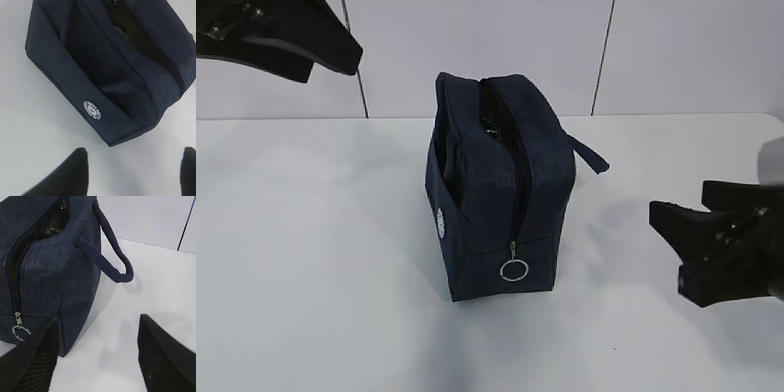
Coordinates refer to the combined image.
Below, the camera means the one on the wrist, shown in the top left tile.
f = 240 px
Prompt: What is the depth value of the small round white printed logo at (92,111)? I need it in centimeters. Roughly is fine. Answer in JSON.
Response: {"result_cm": 35}

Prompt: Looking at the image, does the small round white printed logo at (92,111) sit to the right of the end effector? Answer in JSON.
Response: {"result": false}

